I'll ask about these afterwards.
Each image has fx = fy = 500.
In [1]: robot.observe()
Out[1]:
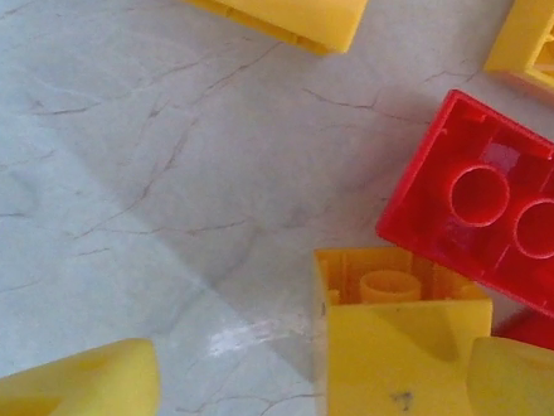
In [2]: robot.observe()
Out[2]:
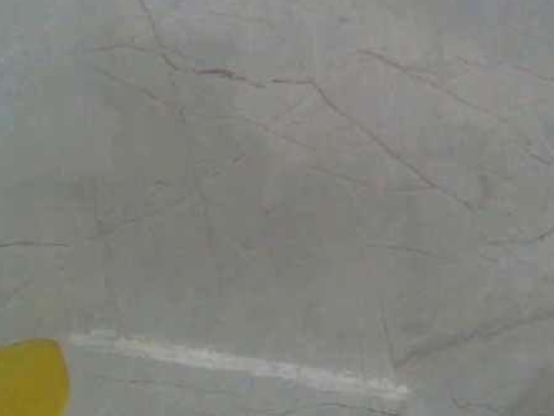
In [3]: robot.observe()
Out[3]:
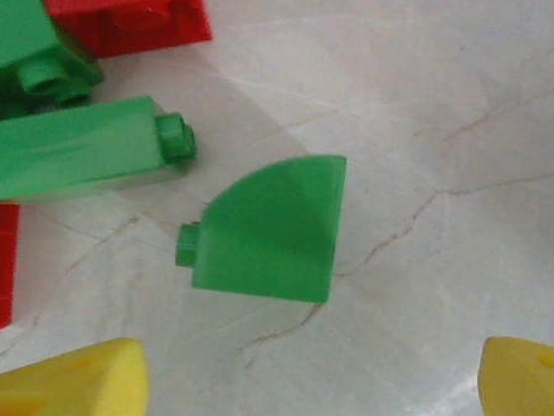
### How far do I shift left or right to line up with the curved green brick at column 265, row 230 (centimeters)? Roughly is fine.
1 cm to the left

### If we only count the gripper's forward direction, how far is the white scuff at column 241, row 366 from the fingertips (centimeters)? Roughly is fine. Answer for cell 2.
roughly 3 cm

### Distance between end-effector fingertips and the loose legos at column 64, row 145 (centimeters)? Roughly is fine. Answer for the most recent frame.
roughly 7 cm

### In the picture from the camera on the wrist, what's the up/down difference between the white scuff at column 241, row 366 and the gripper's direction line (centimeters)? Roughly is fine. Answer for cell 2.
3 cm down

